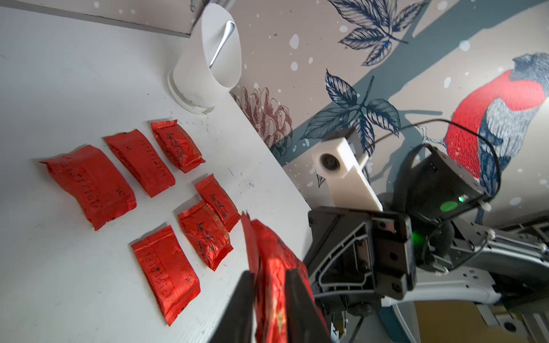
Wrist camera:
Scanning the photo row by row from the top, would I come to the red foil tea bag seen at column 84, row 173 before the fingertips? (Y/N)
Y.
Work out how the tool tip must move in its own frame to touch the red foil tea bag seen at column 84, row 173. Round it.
You'd move 0.22 m left, 0.02 m down and 0.14 m forward.
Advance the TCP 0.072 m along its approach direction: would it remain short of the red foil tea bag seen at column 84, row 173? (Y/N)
Y
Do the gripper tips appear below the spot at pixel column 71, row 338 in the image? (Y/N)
N.
